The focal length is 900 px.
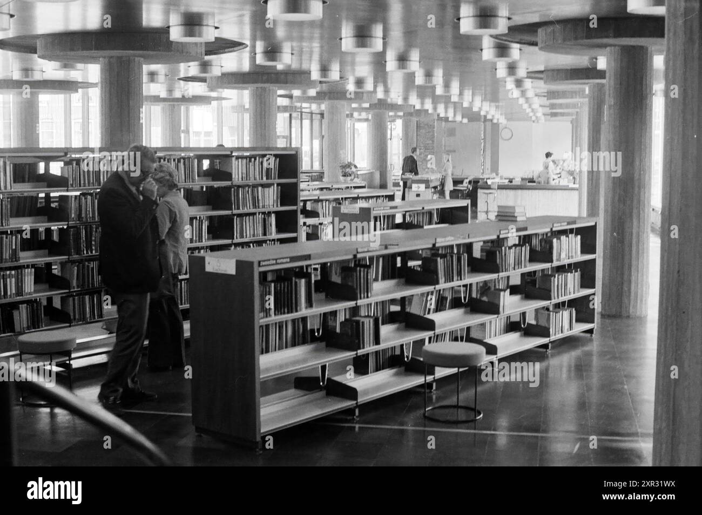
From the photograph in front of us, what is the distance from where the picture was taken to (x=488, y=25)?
32.0 ft

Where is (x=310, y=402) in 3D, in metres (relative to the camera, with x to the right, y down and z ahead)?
(-0.33, 1.19, 7.39)

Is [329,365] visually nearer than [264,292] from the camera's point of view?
No

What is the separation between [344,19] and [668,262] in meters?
6.97

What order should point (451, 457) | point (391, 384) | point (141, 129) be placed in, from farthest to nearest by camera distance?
point (141, 129) → point (391, 384) → point (451, 457)

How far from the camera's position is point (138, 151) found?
8078mm

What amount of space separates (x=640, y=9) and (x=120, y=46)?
21.6 feet

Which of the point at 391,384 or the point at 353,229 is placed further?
the point at 353,229

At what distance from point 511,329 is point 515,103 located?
20784 millimetres

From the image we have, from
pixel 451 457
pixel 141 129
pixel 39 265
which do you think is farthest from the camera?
pixel 141 129

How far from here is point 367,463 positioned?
639 centimetres

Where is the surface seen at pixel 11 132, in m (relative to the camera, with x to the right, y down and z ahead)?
(-9.72, -3.57, 25.75)

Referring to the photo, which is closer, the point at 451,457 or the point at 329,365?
the point at 451,457

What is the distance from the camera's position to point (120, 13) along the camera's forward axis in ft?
34.8

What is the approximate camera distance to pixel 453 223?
14984 mm

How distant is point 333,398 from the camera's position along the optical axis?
7.56 meters

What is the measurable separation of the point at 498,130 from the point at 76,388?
1553 inches

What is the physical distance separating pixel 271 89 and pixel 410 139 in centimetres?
2233

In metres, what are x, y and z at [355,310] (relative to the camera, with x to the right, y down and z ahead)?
(0.04, 0.47, 7.96)

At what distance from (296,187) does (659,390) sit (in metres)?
7.50

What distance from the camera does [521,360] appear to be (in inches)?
388

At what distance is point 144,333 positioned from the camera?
25.5 feet

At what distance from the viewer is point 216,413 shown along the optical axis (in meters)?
6.80
